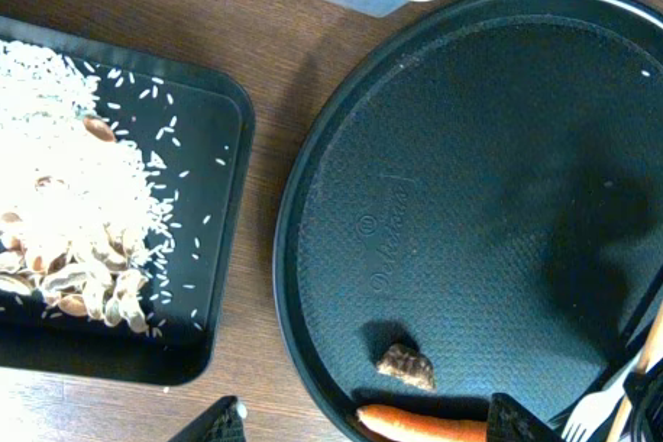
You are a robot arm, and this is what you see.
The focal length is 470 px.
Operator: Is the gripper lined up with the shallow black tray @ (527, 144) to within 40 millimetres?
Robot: No
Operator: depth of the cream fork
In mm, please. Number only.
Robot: 389
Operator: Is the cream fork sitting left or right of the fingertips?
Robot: right
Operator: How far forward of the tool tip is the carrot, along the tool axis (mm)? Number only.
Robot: 181
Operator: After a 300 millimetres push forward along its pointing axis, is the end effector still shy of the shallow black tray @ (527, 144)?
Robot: No
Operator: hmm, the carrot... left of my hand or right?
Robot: right
